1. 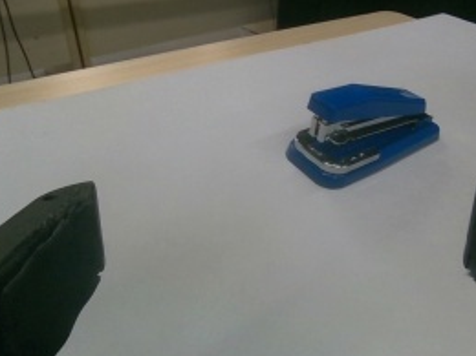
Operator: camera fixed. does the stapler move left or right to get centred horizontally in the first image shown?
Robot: left
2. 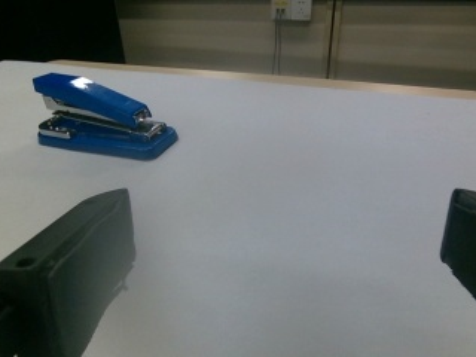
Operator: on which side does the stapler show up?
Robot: left
